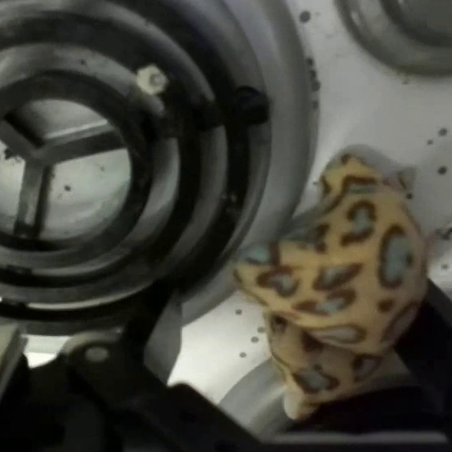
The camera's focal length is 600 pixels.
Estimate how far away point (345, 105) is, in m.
0.158
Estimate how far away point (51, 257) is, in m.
0.166
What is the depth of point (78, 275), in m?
0.172
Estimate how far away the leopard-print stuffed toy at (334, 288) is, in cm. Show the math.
Real span ≈ 4.9 cm
Edge pixels: (271, 352), (409, 213)
Apparent span = √((409 - 271)² + (352 - 213)²) = 196 px
Depth = focal length × real span / apparent span = 600 × 4.9 / 196 = 15.0 cm
